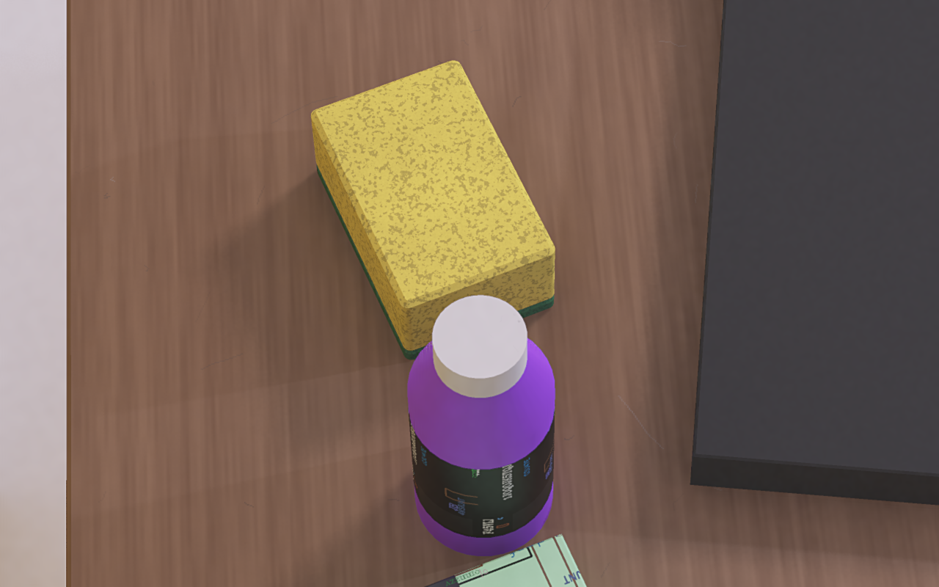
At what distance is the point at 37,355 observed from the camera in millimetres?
1810

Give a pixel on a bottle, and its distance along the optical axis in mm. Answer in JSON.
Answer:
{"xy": [482, 429], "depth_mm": 932}

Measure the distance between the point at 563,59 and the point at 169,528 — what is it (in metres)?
0.241

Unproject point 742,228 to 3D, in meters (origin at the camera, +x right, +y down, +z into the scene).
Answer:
(0.097, -0.023, 1.041)

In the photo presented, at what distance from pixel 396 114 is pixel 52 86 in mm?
900

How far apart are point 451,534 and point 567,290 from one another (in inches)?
4.39

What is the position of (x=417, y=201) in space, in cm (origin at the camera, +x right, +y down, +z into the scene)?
(-1.9, -3.3, 103.0)

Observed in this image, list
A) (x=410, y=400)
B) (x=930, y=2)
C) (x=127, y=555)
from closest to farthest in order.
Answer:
(x=410, y=400) < (x=127, y=555) < (x=930, y=2)

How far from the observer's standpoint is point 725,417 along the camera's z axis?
1.003 meters

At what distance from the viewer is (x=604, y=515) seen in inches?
39.83

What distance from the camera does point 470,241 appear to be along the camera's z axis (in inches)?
40.19

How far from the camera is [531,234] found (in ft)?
3.353

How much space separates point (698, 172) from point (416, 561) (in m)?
0.188

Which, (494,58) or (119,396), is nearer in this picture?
(119,396)

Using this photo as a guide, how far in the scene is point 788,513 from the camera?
101.1 cm

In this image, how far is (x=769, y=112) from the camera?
3.495 ft

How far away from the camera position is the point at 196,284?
41.76 inches

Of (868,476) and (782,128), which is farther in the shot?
(782,128)
